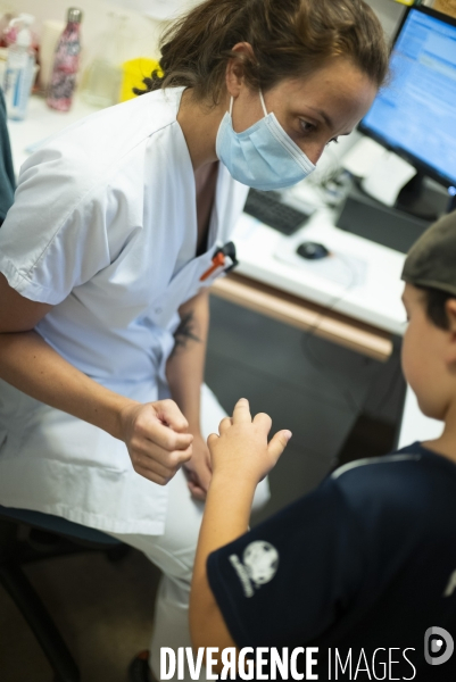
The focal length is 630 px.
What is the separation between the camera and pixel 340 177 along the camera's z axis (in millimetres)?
1815

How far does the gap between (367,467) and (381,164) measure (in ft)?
4.40

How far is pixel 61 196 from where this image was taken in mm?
868

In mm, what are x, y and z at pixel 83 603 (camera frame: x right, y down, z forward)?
(-347, 629, 1504)

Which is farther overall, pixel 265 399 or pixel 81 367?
pixel 265 399

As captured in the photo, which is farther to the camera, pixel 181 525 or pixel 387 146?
pixel 387 146

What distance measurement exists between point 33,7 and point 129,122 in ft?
3.34

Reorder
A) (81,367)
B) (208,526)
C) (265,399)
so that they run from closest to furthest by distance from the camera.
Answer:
(208,526), (81,367), (265,399)

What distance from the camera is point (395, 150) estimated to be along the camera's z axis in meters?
1.63

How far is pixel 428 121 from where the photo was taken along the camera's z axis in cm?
154

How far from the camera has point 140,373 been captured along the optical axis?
1179 mm

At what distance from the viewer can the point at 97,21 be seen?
5.60 feet

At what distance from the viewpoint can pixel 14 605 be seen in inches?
56.6

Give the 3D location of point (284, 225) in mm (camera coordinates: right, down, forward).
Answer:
(142, -288, 1561)

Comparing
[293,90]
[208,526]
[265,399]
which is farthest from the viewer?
[265,399]

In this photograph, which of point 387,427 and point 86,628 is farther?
point 387,427

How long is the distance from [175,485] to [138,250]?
44cm

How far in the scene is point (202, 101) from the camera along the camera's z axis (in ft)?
3.25

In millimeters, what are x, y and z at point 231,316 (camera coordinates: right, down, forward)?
(13, -92, 2348)

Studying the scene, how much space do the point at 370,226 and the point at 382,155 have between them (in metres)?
0.33

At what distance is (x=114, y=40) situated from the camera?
1716 mm

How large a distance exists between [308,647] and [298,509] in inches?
6.7

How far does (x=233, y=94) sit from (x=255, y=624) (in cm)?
74
